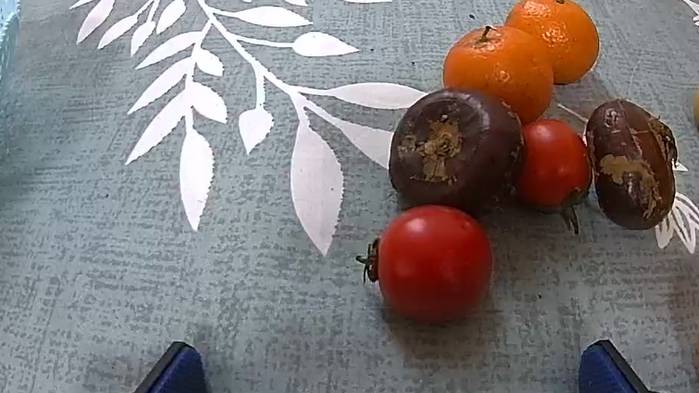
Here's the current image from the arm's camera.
**Question:** Which of these two is further from the camera: the smaller tomato located at (554, 177), the small red tomato located at (432, 259)?
**Answer:** The smaller tomato.

**Question:** how far away is the small red tomato located at (432, 259) from the smaller tomato located at (554, 177)
A rough figure will do.
**Answer:** 5 cm.

**Question:** I'd like to know the width of the small red tomato located at (432, 259). A rough figure will do.
**Answer:** 3 cm.

